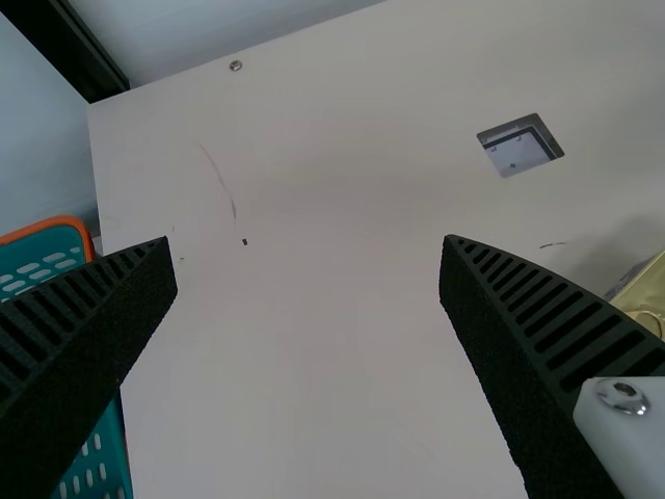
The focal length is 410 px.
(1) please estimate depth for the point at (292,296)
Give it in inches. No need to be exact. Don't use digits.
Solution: thirteen inches
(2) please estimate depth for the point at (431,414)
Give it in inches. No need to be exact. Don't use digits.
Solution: eleven inches
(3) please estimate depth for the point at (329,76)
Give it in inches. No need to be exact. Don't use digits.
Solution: sixteen inches
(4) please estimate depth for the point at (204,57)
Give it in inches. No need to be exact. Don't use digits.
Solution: nineteen inches
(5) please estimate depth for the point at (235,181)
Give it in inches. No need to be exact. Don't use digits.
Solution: fifteen inches
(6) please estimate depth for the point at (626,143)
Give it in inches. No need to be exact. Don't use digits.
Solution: fourteen inches
